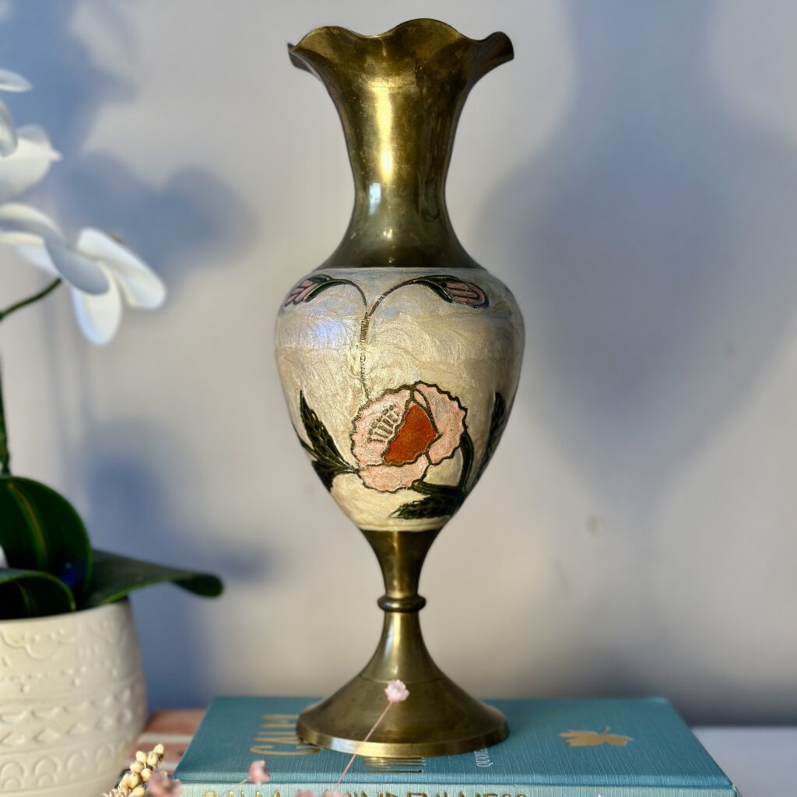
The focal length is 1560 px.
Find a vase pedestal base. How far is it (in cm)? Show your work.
Pixel: (409, 665)
Endpoints: (400, 532), (403, 757)
Size in pixels = √((403 − 400)² + (757 − 532)²) = 225 px
Physical size ≈ 8.4 cm
Distance = focal length × physical size ÷ size in pixels = 1560 × 8.4 ÷ 225 = 58.2 cm
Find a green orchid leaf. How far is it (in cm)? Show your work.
Pixel: (141, 575)
Endpoints: (92, 578), (221, 582)
Size in pixels = √((221 − 92)² + (582 − 578)²) = 129 px
Physical size ≈ 5.2 cm
Distance = focal length × physical size ÷ size in pixels = 1560 × 5.2 ÷ 129 = 62.9 cm
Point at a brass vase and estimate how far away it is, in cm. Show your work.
Pixel: (398, 359)
Endpoints: (404, 25), (404, 756)
Size in pixels = 756 − 25 = 731 px
Physical size ≈ 26.5 cm
Distance = focal length × physical size ÷ size in pixels = 1560 × 26.5 ÷ 731 = 56.6 cm
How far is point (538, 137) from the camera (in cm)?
69.7
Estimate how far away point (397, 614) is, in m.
0.595
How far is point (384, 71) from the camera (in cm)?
56.2
